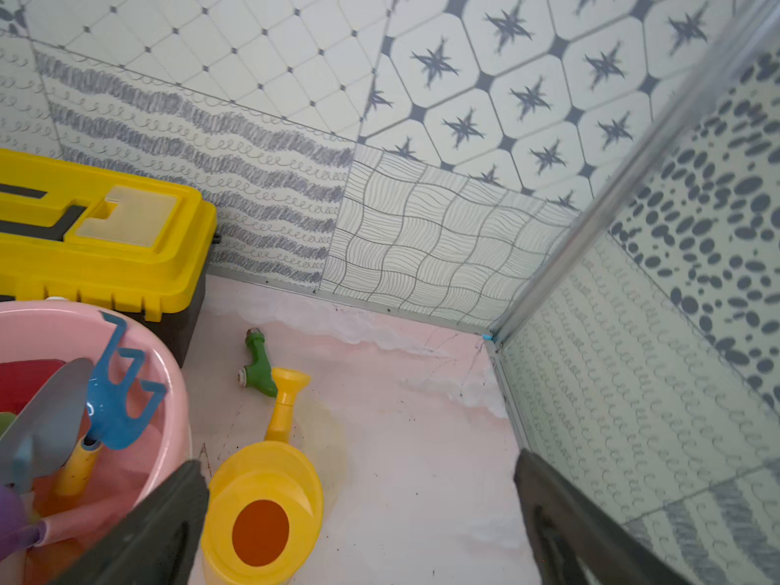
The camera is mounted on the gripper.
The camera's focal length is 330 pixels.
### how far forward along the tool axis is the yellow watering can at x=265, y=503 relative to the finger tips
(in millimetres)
101 mm

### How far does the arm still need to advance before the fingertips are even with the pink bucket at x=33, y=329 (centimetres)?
15.4 cm

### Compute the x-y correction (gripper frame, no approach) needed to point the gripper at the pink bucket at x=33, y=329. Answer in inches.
left by 10.2 in and down by 2.2 in

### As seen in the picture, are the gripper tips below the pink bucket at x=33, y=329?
yes

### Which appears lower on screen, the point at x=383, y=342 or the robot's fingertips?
the robot's fingertips

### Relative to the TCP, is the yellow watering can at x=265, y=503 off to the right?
no

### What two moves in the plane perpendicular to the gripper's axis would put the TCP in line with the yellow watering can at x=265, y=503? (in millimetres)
left by 75 mm and down by 175 mm

